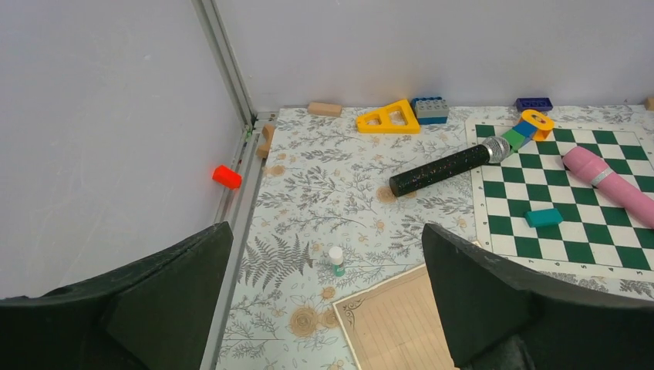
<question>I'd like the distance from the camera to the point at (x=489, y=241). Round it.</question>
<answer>54 cm, roughly.</answer>
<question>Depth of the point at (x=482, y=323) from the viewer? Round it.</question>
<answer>It's roughly 9 cm from the lens.</answer>
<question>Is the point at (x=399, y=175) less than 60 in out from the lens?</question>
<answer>Yes.</answer>
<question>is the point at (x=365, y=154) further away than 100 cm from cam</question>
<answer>No.</answer>
